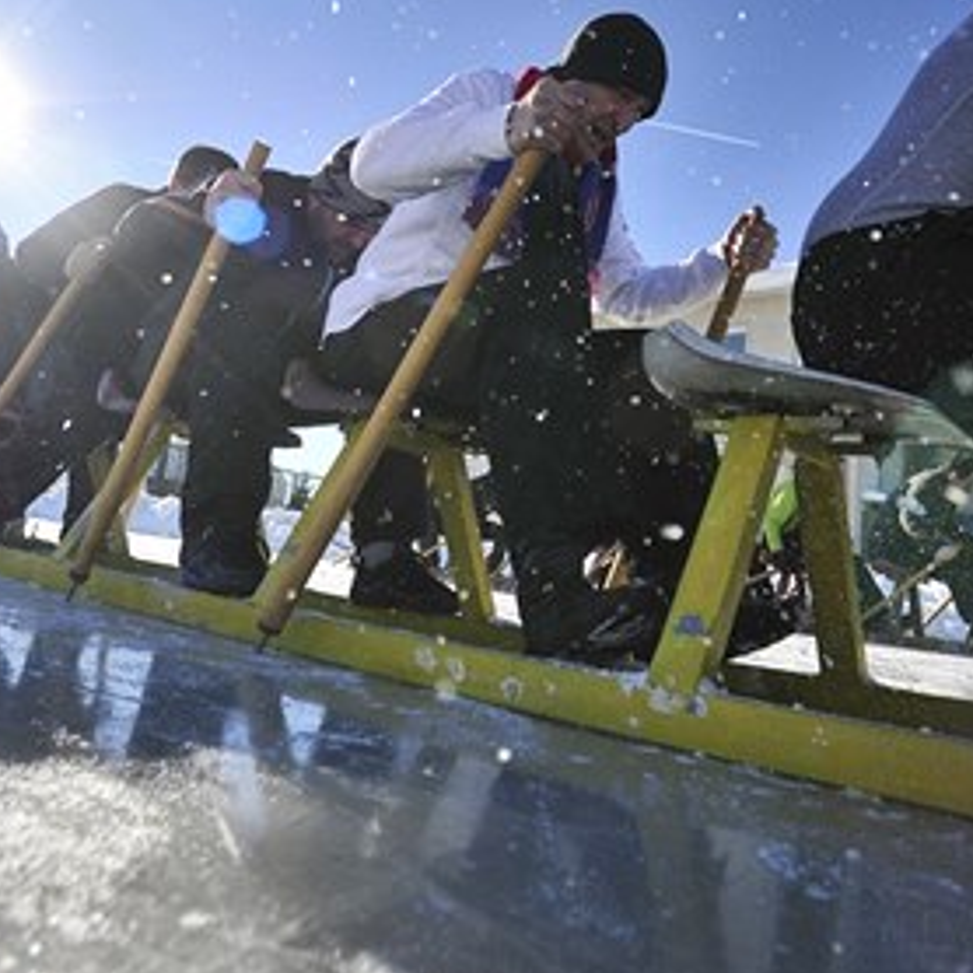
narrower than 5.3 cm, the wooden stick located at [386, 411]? yes
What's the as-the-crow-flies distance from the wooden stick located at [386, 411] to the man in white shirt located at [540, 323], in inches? Estimated: 10.1 in.
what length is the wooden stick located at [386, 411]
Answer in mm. About 815 mm, I think.
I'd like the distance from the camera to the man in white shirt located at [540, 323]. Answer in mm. The depth is 1822 mm.
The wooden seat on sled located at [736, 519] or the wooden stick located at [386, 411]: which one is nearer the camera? The wooden seat on sled is closer to the camera.
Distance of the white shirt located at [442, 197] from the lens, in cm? Its depth is about 204.4 cm.
